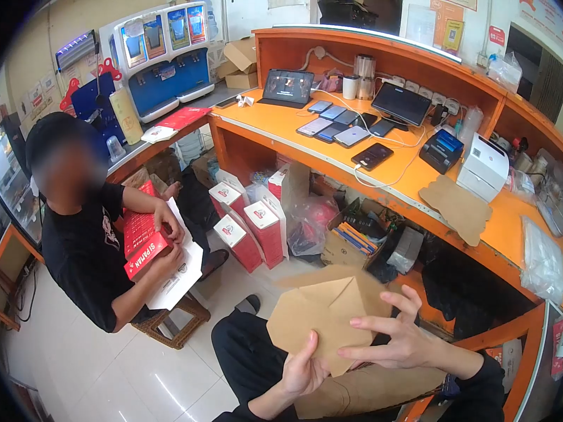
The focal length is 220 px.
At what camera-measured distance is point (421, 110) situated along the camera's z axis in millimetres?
734

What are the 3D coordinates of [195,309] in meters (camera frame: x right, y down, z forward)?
(-0.498, 0.550, 1.068)

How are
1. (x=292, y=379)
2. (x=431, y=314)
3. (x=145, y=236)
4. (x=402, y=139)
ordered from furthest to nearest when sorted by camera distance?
(x=431, y=314) → (x=402, y=139) → (x=145, y=236) → (x=292, y=379)

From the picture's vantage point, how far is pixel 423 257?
110.9 centimetres

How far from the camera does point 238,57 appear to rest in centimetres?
108.5

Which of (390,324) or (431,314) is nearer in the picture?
(390,324)

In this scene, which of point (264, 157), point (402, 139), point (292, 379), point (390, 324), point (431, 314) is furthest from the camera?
point (264, 157)

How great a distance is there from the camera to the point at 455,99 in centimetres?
73.5

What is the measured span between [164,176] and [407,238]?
6.300 ft

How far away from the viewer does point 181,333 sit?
3.305 feet

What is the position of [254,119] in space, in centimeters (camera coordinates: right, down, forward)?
(-12.6, -41.6, 92.0)

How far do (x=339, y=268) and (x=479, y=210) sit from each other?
2.346 feet

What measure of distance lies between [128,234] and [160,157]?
4.010ft

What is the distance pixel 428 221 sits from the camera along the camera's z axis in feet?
1.80

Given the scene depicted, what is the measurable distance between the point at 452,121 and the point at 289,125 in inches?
34.96

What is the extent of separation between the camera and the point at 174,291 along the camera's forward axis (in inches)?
23.89

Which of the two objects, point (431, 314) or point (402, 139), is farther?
point (431, 314)

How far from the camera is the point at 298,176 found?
1108 millimetres

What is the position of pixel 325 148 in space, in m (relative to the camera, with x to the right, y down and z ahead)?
(0.152, -0.218, 0.725)

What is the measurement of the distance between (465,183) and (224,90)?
1.61 meters

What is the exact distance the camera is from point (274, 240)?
1216mm

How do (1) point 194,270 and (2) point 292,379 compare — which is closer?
(2) point 292,379

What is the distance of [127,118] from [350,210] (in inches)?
52.66
